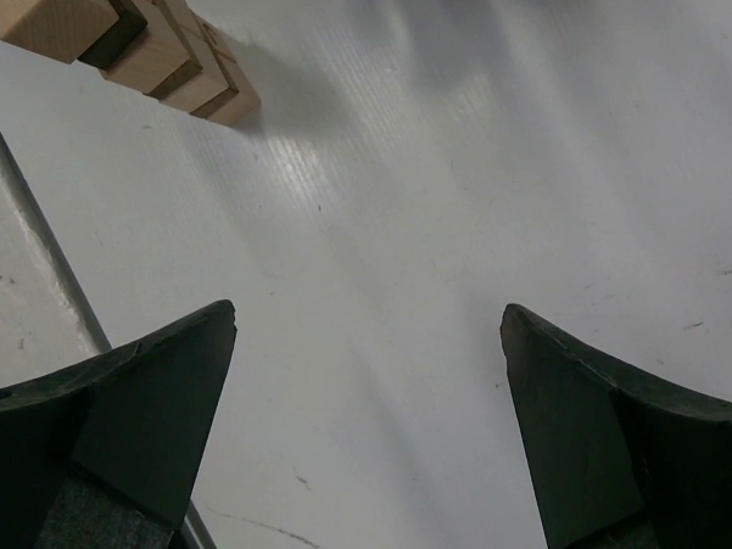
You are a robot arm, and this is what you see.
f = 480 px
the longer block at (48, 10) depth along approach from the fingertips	9 cm
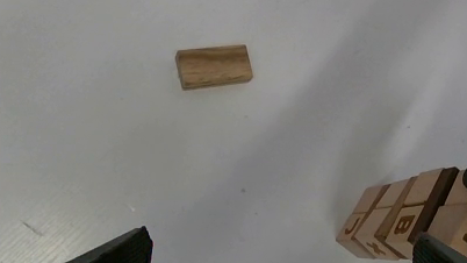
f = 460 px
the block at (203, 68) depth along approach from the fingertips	23 cm
